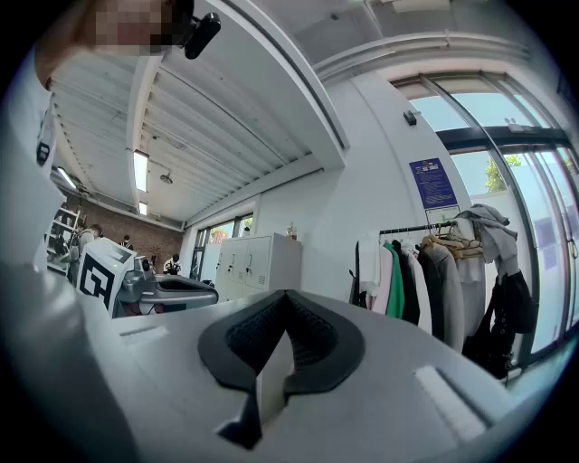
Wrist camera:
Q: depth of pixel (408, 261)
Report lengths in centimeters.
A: 50.4 cm from the camera.
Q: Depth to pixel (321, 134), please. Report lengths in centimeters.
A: It's roughly 101.6 cm from the lens.
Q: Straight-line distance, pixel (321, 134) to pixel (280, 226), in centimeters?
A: That's roughly 104.8 cm.
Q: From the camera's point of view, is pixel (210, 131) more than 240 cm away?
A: No.
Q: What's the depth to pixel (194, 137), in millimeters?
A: The camera is 1220 mm from pixel (194, 137).
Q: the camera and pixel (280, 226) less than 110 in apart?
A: Yes.
